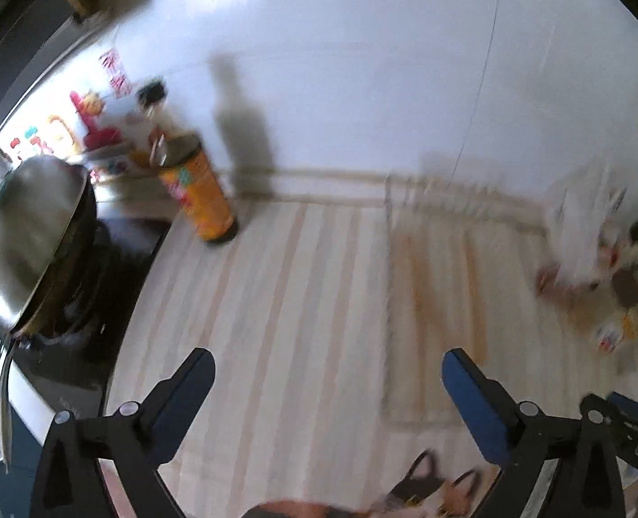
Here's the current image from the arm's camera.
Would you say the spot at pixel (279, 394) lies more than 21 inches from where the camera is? nope
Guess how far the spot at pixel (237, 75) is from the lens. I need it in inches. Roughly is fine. 10 inches
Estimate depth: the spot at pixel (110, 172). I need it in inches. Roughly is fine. 17 inches
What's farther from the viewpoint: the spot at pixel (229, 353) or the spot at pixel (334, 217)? the spot at pixel (334, 217)
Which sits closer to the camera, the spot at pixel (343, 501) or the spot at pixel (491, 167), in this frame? the spot at pixel (343, 501)
